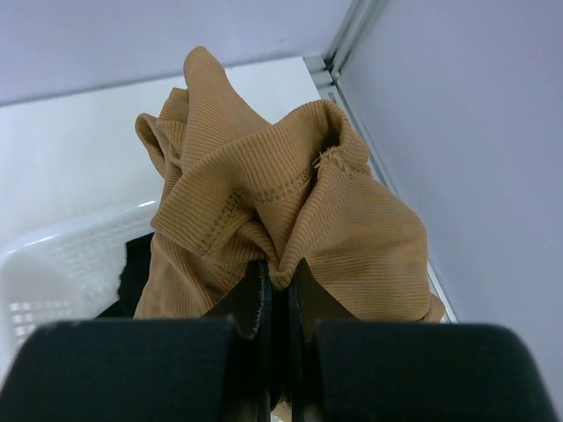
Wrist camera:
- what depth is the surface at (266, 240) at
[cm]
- 12.6 centimetres.
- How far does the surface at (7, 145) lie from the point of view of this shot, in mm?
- 405 millimetres.
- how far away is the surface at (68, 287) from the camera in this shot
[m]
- 0.352 metres.
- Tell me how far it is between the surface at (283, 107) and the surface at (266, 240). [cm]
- 42.2 centimetres.
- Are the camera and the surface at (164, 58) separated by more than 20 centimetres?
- Yep.
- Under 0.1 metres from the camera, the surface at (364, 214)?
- Nope.
